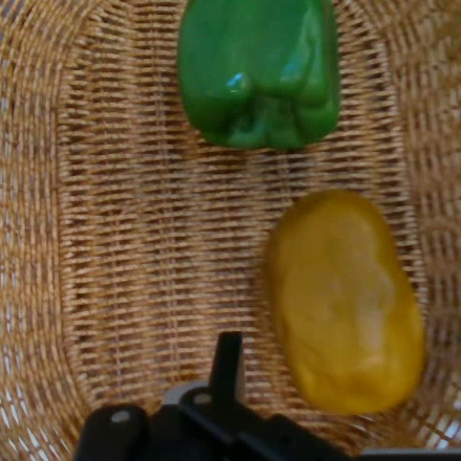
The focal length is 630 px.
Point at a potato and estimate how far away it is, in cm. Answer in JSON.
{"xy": [347, 302], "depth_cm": 24.2}
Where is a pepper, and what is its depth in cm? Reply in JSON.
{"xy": [258, 66], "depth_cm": 25.6}
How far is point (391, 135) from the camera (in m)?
0.314
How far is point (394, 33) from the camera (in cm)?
32.1
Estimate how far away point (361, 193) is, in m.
0.310
